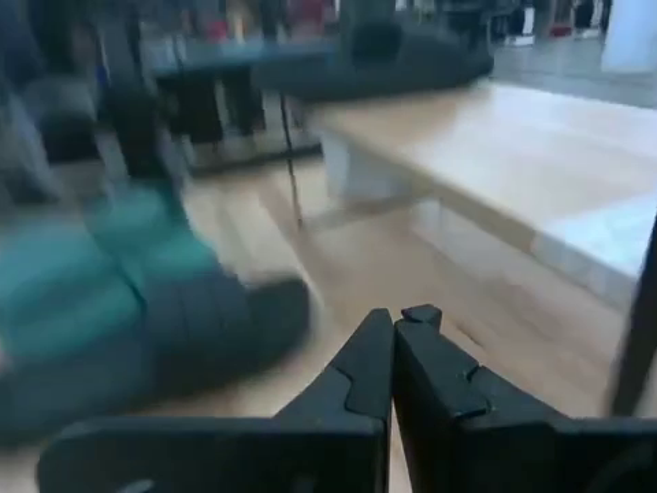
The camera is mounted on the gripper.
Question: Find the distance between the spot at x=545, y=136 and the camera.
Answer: ~27.0 cm.

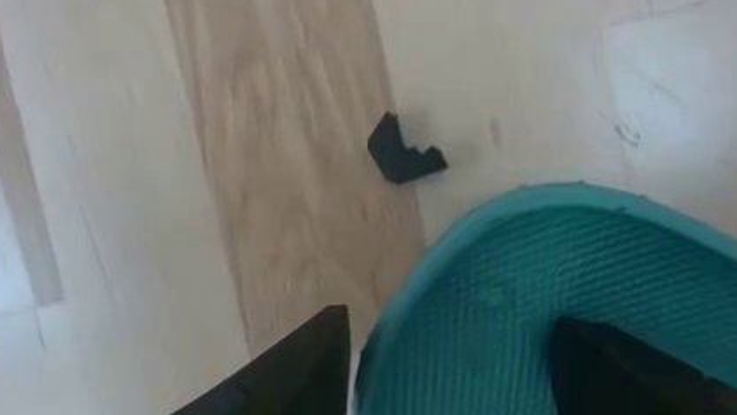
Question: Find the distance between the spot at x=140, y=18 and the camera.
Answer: ~10.8 cm.

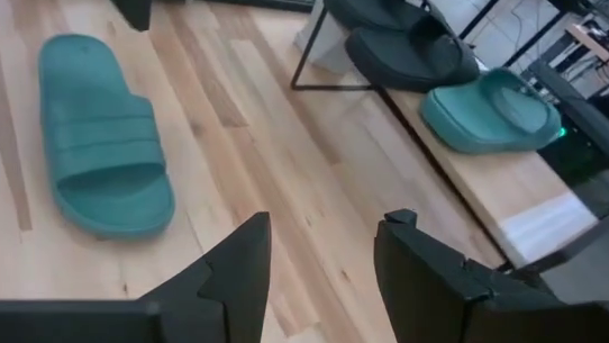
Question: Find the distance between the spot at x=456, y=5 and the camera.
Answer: ~414.3 cm.

